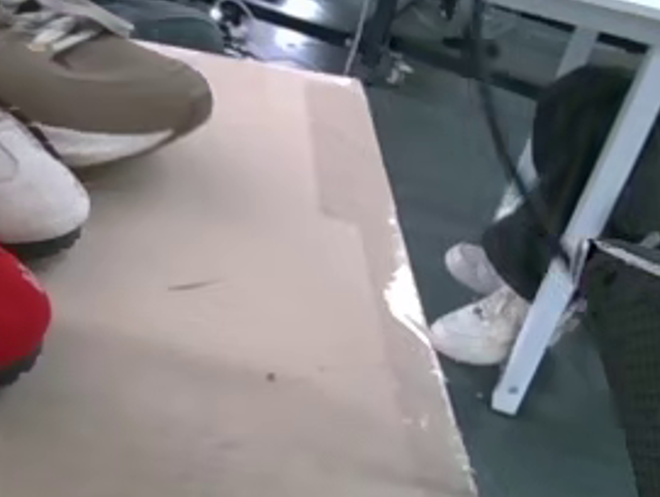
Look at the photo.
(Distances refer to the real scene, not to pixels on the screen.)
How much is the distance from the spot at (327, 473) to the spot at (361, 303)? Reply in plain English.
Measured in 3D, the distance from the spot at (327, 473) to the spot at (361, 303) is 5 inches.
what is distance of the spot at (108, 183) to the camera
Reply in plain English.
The z-distance from the camera to the spot at (108, 183) is 19 inches.
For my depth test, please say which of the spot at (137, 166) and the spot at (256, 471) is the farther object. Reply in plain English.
Of the spot at (137, 166) and the spot at (256, 471), the more distant from the viewpoint is the spot at (137, 166).
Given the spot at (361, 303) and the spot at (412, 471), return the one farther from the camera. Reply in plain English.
Out of the spot at (361, 303) and the spot at (412, 471), the one further from the camera is the spot at (361, 303).
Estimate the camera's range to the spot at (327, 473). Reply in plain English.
Relative to the camera, the spot at (327, 473) sits at a depth of 14 inches.
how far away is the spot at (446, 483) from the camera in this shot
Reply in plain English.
The scene depth at the spot at (446, 483) is 14 inches.
